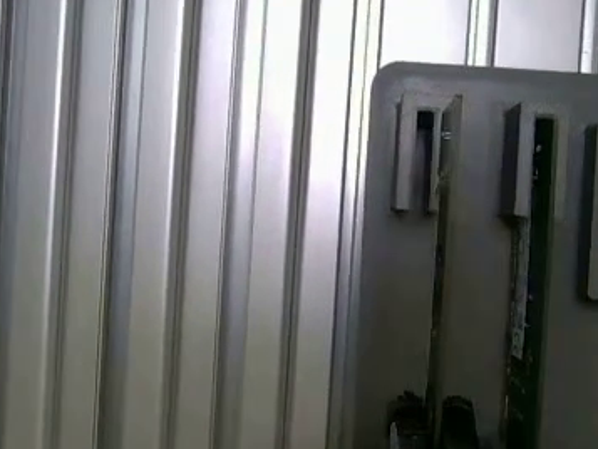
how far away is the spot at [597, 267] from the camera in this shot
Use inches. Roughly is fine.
8

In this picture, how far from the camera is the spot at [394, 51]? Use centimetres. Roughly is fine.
23

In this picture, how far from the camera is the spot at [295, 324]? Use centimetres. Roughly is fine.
23

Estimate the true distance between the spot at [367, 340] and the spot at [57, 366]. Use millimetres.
106

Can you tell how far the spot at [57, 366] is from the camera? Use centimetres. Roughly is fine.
23

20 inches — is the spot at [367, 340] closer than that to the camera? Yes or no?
Yes.

